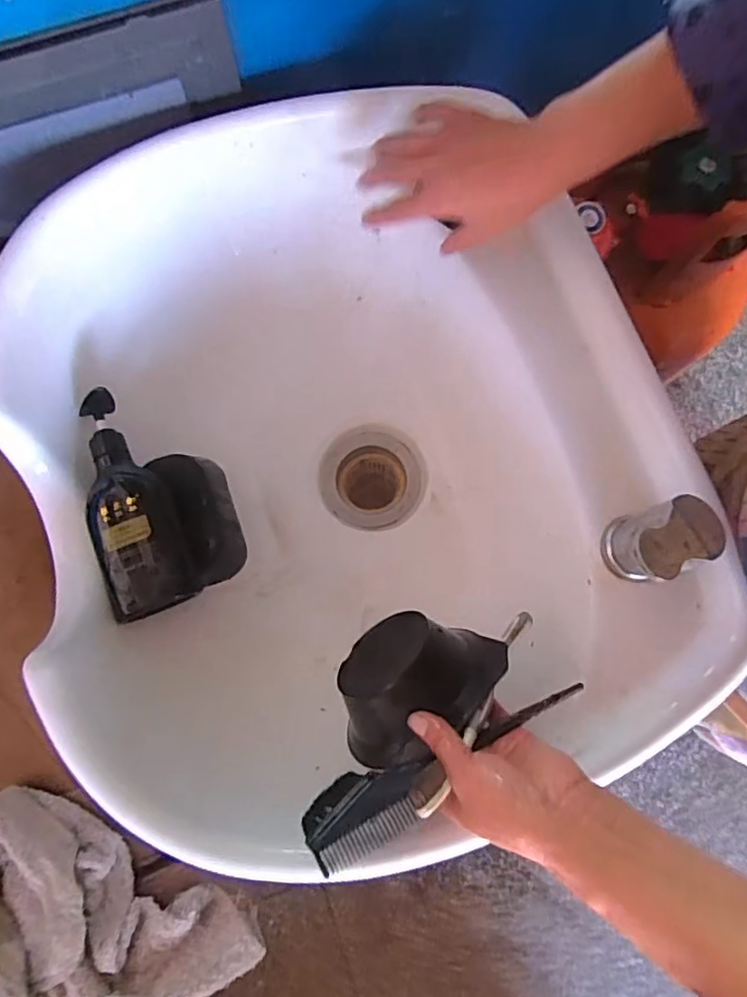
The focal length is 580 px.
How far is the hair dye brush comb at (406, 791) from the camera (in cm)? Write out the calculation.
Endpoints: (315, 860), (581, 683)
Physical span ≈ 21.6 cm
Span in pixels = √((581 - 315)² + (860 - 683)²) = 320 px
Depth = focal length × physical span / span in pixels = 580 × 21.6 / 320 = 39.1 cm
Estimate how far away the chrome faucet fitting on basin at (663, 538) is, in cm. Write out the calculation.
Endpoints: (605, 565), (723, 522)
Physical span ≈ 8.7 cm
Span in pixels = √((723 - 605)² + (565 - 522)²) = 126 px
Depth = focal length × physical span / span in pixels = 580 × 8.7 / 126 = 40.0 cm
